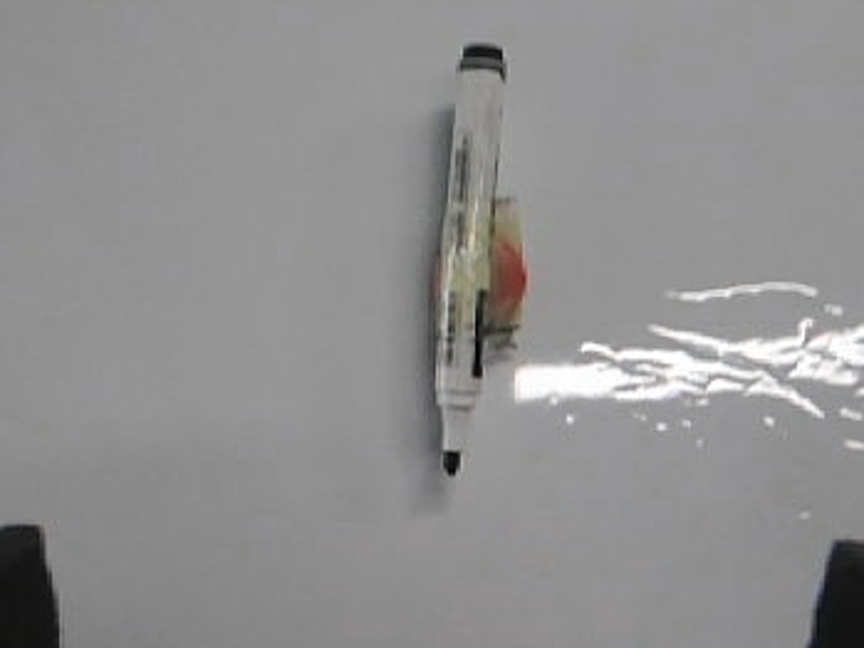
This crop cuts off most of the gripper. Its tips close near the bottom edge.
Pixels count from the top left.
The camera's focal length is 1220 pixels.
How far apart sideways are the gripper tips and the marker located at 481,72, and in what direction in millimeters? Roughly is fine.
Right 18 millimetres.

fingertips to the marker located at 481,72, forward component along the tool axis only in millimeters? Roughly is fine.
Roughly 283 millimetres.

